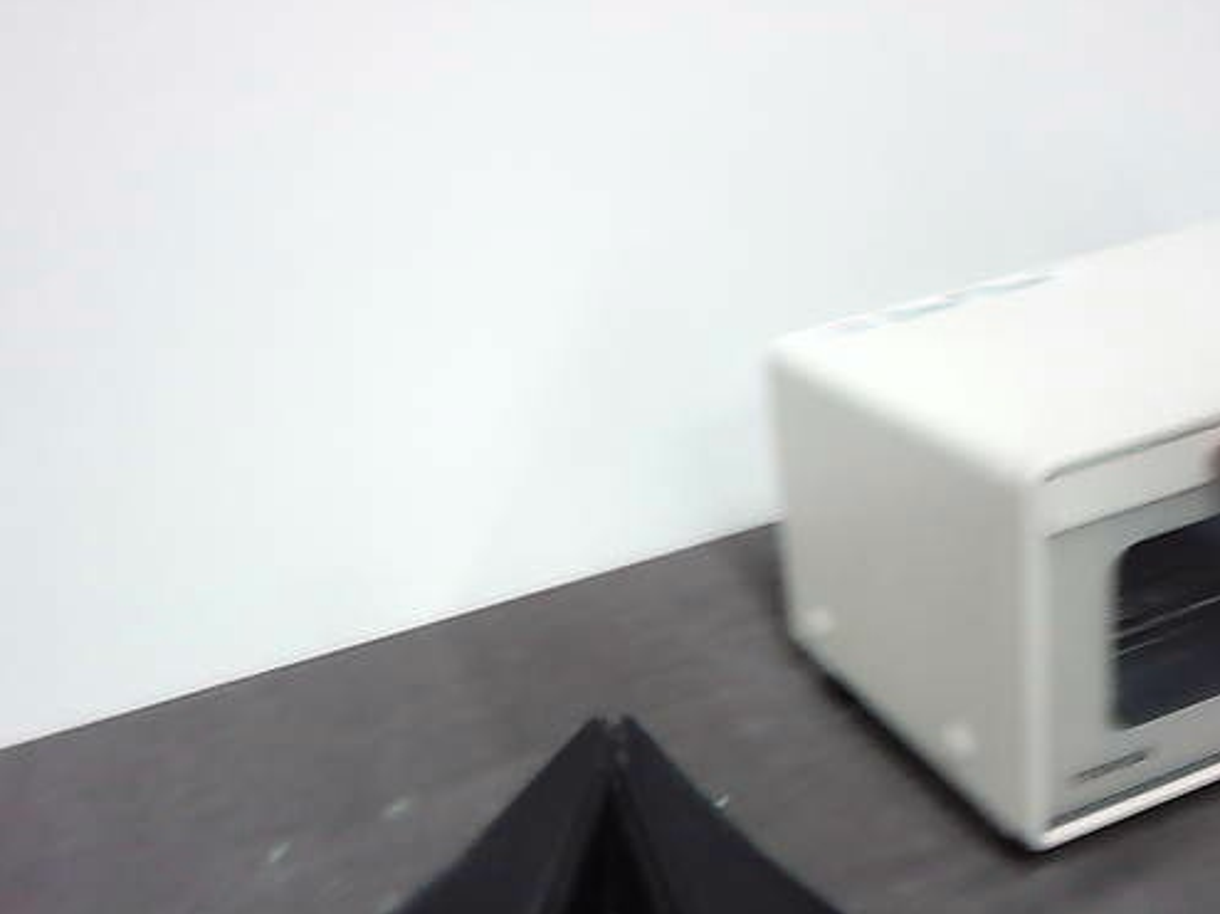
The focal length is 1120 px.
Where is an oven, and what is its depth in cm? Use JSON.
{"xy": [1036, 502], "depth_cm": 40.5}
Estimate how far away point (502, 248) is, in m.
0.700
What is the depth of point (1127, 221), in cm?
83.8
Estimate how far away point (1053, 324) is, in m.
0.530
